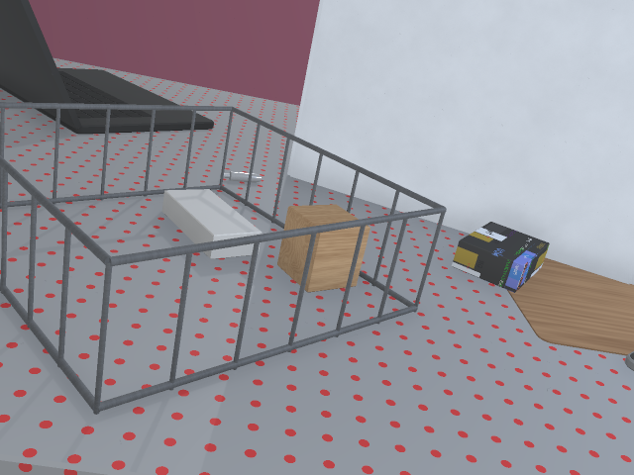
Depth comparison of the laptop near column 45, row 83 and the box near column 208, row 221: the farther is the laptop.
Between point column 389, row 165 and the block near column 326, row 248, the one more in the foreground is the block near column 326, row 248.
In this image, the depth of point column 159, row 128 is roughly 90 cm.
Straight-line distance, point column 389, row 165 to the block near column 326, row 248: 27 cm.
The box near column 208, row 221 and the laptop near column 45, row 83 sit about 37 cm from each other.
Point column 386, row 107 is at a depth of 75 cm.
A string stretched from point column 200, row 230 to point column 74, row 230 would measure 23 cm.
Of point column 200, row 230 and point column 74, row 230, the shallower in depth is point column 74, row 230.
